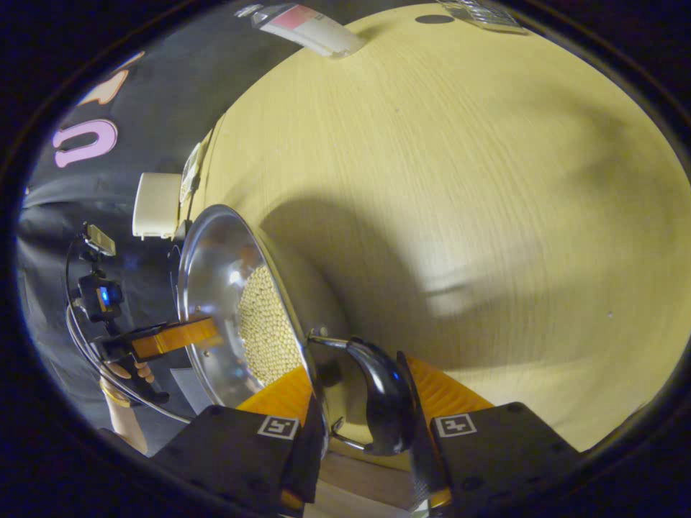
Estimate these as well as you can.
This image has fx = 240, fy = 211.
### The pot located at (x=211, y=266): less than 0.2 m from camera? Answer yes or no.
no

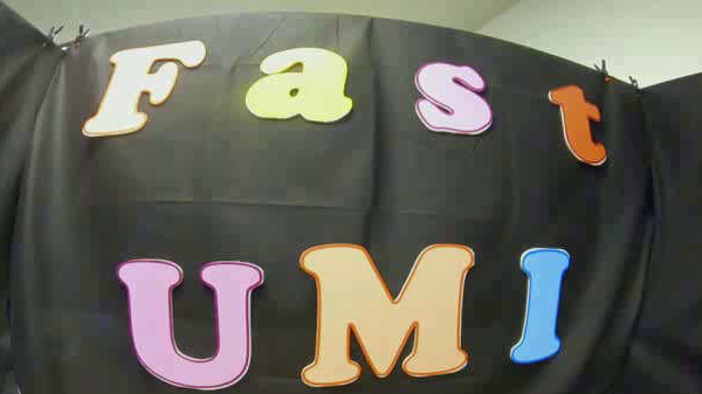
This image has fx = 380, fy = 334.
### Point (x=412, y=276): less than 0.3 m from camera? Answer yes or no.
no

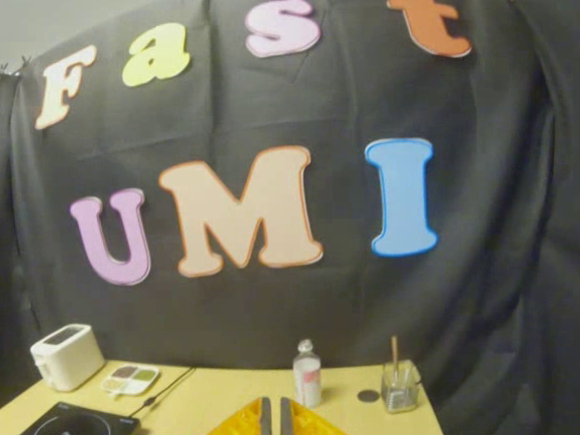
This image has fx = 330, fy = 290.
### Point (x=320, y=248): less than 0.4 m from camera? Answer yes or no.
no

